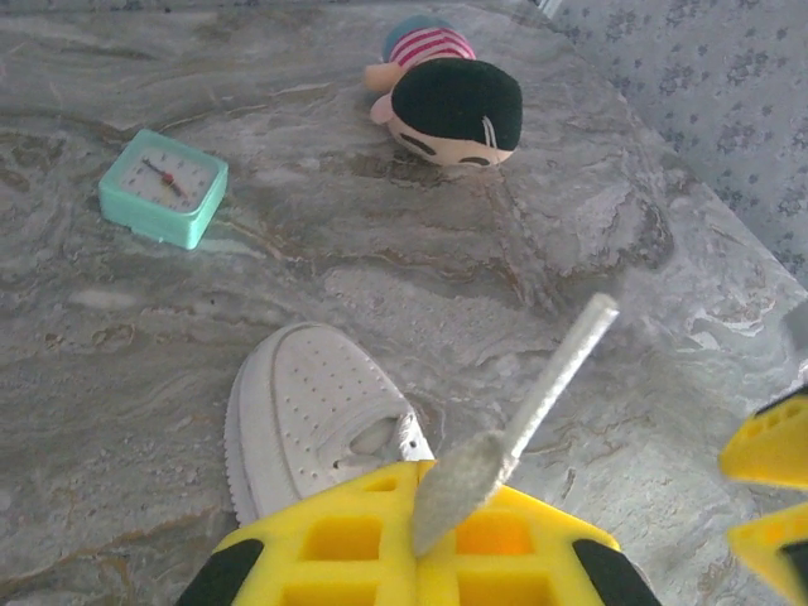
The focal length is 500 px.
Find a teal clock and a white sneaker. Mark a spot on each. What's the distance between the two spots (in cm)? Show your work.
Teal clock: at (164, 186), depth ~ 31.2 cm
White sneaker: at (318, 417), depth ~ 24.4 cm
Offset in the image plane ~ 17.1 cm
Depth offset = 31.2 - 24.4 = 6.8 cm
Straight-line distance = sqrt(offset in the image plane**2 + depth offset**2) = sqrt(17.1**2 + 6.8**2) = 18.4 cm
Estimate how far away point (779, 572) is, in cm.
22.2
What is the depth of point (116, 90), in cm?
37.1
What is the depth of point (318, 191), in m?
0.393
